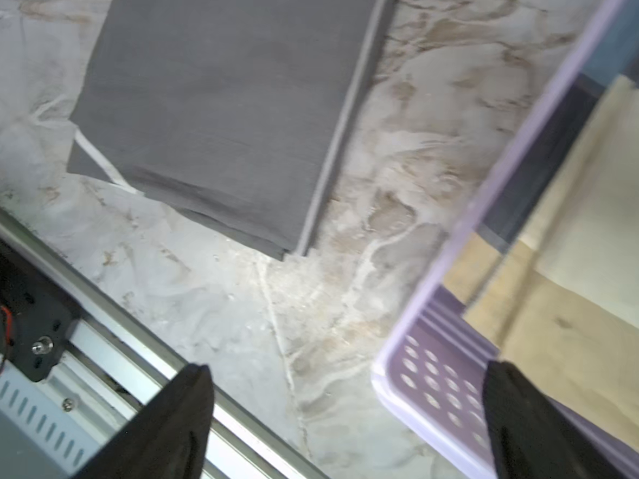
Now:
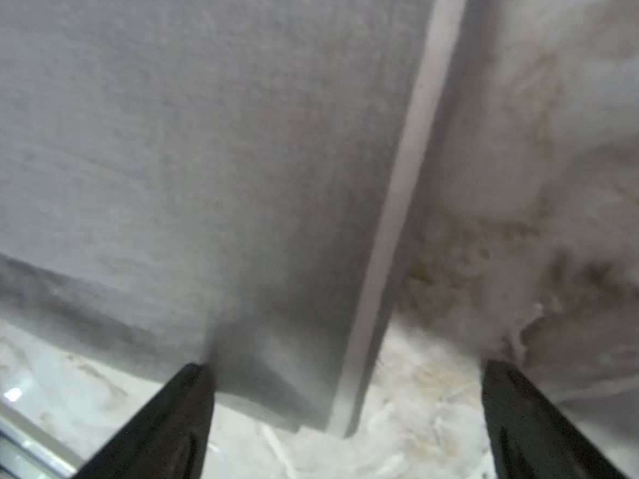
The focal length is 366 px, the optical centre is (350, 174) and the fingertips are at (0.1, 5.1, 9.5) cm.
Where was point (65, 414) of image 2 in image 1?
[143, 291]
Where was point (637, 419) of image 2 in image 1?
[404, 250]
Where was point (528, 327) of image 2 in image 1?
[369, 216]
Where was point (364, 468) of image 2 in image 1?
[305, 296]
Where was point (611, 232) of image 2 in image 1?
[391, 181]
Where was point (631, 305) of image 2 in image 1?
[398, 206]
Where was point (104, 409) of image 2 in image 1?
[171, 284]
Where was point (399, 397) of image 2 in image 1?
[324, 252]
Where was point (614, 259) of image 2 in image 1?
[393, 190]
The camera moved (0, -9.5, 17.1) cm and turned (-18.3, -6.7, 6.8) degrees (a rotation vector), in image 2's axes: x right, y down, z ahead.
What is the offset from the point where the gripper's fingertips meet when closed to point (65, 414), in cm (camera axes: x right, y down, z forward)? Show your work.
Match in image 1: (143, 291)
Lens distortion: small
Without the rotation = (143, 291) rotated by (18.3, 6.7, -6.8) degrees = (213, 186)
Disparity in y = 186 - 414 = -228 px
Pixels from centre = 186 - 174 = 12 px
Depth = (focal length · move down - pixels from centre · move ahead) / disparity = (366 · (-9.5) - 12 · 17.1) / (-228) = (-3477 - 205.2) / (-228) = -3682.2 / (-228) = 16.1 cm
Right of the camera ≈ -12.5 cm
Down from the camera ≈ 9.9 cm
From the fingertips = (right, down, depth) - fingertips = (-12.5, 9.9, 16.1) - (0.1, 5.1, 9.5) = (-12.6, 4.8, 6.6) cm
Between the fingers? no
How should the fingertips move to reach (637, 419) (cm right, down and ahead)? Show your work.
Match in image 1: (404, 250)
Lens distortion: small
Without the rotation = (404, 250) rotated by (18.3, 6.7, -6.8) degrees = (450, 123)
Disparity in y = 123 - 419 = -296 px
Pixels from centre = 123 - 174 = -51 px
Depth = (focal length · move down - pixels from centre · move ahead) / disparity = (366 · (-9.5) - (-51) · 17.1) / (-296) = (-3477 - (-872.1)) / (-296) = -2604.9 / (-296) = 8.8 cm
Right of the camera ≈ 6.9 cm
Down from the camera ≈ 5.5 cm
From the fingertips = (right, down, depth) - fingertips = (6.9, 5.5, 8.8) - (0.1, 5.1, 9.5) = (6.8, 0.4, -0.7) cm
Between the fingers? no
